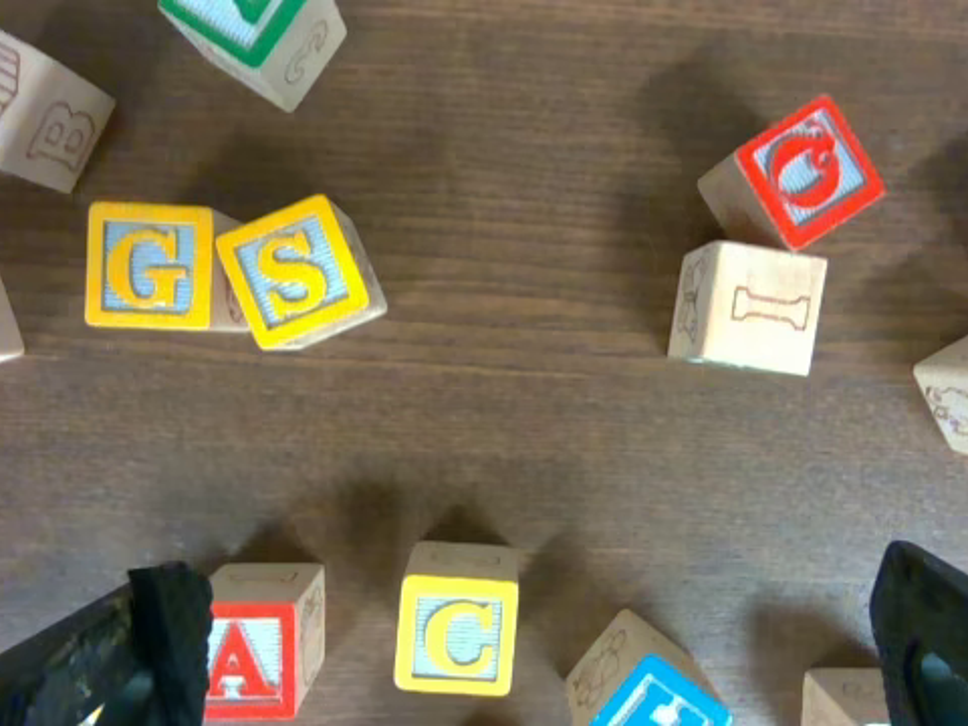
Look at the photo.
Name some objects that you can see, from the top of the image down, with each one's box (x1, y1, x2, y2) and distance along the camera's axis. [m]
wooden alphabet block: [159, 0, 347, 113], 0.164 m
wooden alphabet block: [698, 97, 885, 250], 0.167 m
wooden alphabet block: [216, 196, 387, 351], 0.162 m
wooden alphabet block: [85, 202, 248, 333], 0.161 m
wooden alphabet block: [670, 242, 827, 375], 0.167 m
wooden alphabet block: [393, 542, 518, 696], 0.166 m
wooden alphabet block: [206, 565, 325, 720], 0.164 m
wooden alphabet block: [567, 609, 732, 726], 0.168 m

